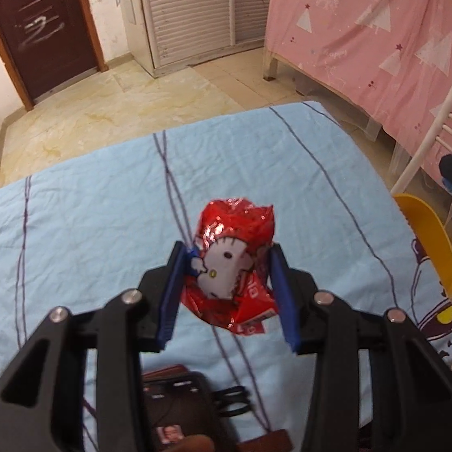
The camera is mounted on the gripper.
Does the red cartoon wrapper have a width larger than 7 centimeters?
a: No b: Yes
a
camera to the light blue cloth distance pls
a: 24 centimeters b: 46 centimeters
a
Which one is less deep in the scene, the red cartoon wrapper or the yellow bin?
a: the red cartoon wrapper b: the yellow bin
a
